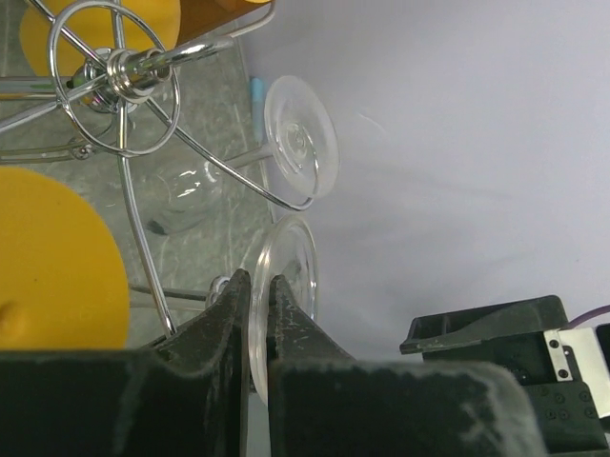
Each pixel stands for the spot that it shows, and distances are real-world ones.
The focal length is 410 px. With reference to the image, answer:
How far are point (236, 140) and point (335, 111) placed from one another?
17.7 cm

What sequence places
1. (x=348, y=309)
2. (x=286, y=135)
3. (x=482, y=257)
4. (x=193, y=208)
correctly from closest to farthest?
1. (x=286, y=135)
2. (x=193, y=208)
3. (x=482, y=257)
4. (x=348, y=309)

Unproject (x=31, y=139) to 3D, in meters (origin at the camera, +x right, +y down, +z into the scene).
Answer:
(-0.287, -0.094, 0.414)

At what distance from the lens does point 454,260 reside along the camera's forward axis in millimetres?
673

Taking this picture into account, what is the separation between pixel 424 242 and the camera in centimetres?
69.0

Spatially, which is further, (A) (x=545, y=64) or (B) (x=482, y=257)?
(B) (x=482, y=257)

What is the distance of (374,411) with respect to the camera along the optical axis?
0.032 m

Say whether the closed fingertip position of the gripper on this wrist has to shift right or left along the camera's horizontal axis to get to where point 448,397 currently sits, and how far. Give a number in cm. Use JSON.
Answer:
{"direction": "right", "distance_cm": 2.6}

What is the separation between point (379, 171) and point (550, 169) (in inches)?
9.62

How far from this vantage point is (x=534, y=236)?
61.0 cm

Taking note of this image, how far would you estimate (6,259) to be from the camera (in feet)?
0.293

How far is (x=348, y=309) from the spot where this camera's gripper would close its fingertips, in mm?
663

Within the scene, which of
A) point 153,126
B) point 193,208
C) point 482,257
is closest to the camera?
point 153,126

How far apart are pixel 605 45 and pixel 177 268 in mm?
621

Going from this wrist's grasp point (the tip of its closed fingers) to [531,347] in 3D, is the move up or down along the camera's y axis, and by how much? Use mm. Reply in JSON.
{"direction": "down", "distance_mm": 67}

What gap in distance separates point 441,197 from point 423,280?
14.4 centimetres

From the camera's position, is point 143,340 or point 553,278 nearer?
point 143,340

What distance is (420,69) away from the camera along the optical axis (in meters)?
0.636

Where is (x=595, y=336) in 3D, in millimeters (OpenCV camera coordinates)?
(203, 76, 297)

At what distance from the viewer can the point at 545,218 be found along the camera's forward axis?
1.965 ft

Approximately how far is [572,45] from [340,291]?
513 mm

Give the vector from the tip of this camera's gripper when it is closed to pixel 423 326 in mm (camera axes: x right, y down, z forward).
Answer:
(100, 52, 153)

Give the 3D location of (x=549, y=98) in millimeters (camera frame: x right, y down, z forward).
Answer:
(327, -175, 567)

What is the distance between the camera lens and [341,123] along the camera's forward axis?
71.7cm

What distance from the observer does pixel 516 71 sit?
22.78 inches

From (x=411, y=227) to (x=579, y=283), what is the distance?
245 mm
